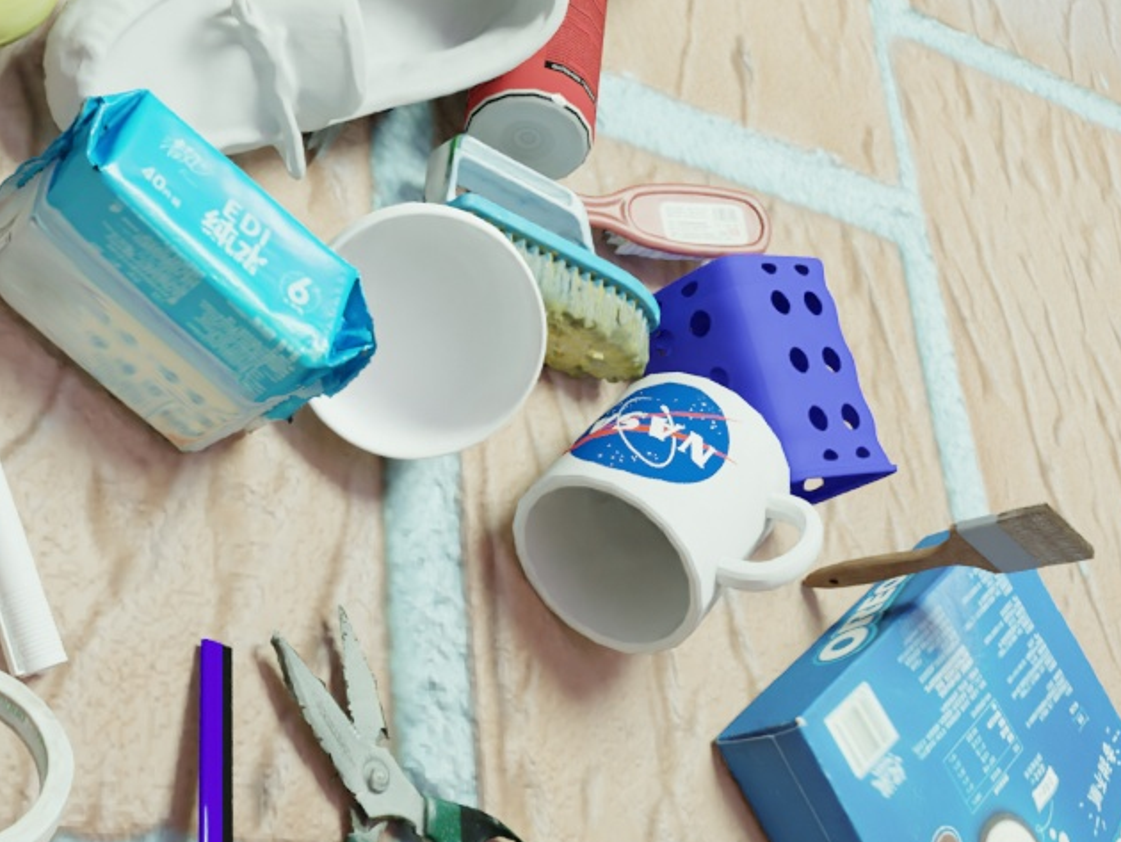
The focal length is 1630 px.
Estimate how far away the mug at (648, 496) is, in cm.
71.4
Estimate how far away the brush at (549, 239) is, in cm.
76.6
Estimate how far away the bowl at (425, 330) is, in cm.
68.2
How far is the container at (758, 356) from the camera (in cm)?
80.1
